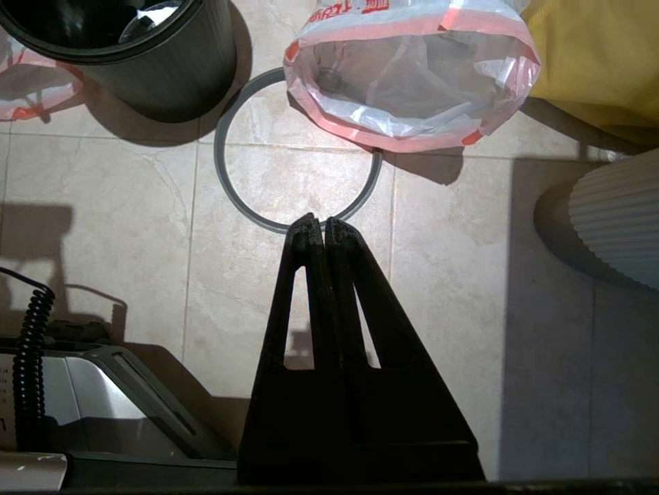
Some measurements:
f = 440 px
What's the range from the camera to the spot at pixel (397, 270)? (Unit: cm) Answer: 67.5 centimeters.
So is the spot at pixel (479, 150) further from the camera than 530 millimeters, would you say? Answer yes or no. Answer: Yes.
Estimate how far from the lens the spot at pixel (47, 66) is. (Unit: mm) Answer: 670 millimeters.
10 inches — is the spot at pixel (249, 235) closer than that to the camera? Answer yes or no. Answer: No.
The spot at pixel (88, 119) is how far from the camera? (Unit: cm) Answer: 66.7 centimeters.
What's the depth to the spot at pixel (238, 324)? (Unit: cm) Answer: 66.0 centimeters.
